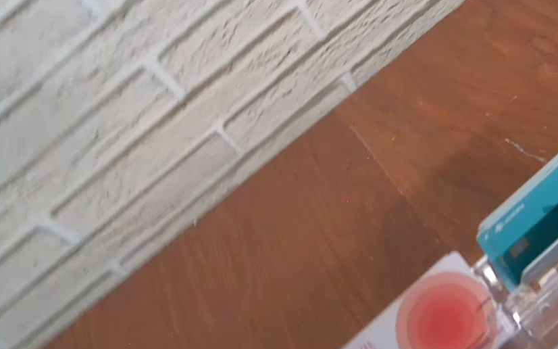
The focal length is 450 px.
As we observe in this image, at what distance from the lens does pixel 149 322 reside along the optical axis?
0.482 metres

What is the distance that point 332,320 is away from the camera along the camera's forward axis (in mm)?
373

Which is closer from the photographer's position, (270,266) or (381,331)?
(381,331)

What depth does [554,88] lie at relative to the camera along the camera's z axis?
35.7cm

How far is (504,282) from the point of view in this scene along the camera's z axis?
0.761 feet

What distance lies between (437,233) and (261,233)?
175mm

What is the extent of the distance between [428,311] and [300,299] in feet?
0.587

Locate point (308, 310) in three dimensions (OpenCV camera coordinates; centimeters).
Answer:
(2.7, 10.7, 38.9)

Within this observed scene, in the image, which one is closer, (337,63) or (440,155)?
(440,155)

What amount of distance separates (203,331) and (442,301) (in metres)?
0.268

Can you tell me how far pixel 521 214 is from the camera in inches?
8.48

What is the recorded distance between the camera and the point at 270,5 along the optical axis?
16.20 inches

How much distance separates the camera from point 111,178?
0.465 m

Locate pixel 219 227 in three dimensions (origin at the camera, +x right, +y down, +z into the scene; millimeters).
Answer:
(-60, 52, 494)

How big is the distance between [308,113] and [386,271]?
194 millimetres

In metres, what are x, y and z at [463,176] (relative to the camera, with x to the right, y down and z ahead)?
(0.156, 0.002, 0.366)

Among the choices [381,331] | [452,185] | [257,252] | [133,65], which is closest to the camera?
[381,331]

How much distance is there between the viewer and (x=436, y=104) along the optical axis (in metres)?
0.416

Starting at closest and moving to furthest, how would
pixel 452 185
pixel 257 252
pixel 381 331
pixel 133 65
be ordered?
1. pixel 381 331
2. pixel 452 185
3. pixel 133 65
4. pixel 257 252

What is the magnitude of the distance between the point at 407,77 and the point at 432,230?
0.163 m

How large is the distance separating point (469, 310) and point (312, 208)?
220 millimetres

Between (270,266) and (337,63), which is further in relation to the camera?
(337,63)

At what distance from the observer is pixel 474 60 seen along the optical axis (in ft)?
1.361
